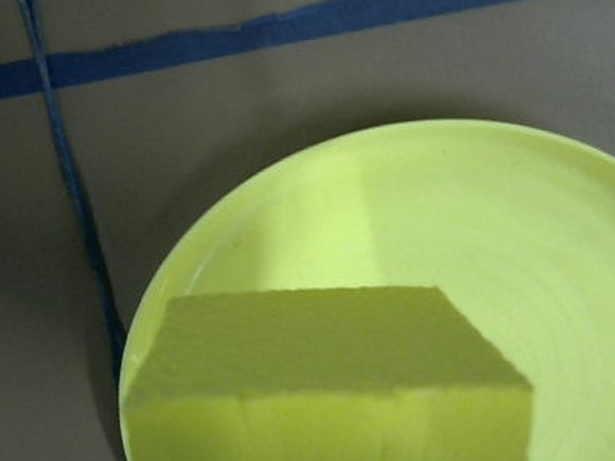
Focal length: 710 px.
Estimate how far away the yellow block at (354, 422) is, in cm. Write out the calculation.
True size ≈ 6.2 cm
Edge pixels: (126, 422), (531, 422)
Size in the image = 531 - 126 = 405 px
Depth = focal length × true size / size in the image = 710 × 6.2 / 405 = 10.9 cm
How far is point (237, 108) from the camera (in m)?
0.229
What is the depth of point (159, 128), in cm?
23.1
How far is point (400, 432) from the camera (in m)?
0.108
